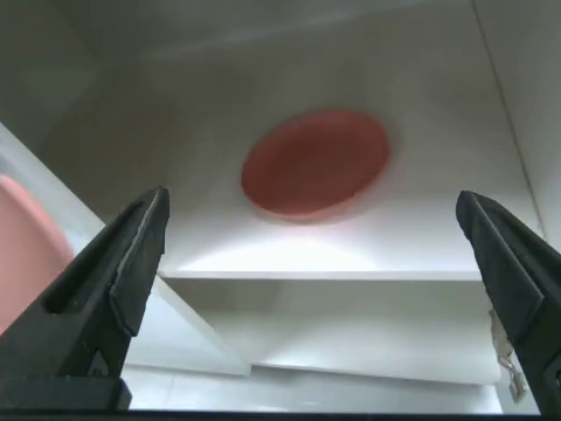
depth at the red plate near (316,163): 44 centimetres
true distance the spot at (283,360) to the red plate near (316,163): 35 centimetres
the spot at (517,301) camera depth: 9 centimetres
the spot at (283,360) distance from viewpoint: 61 centimetres
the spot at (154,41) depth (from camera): 75 centimetres
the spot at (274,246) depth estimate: 39 centimetres
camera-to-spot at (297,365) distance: 60 centimetres
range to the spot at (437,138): 42 centimetres
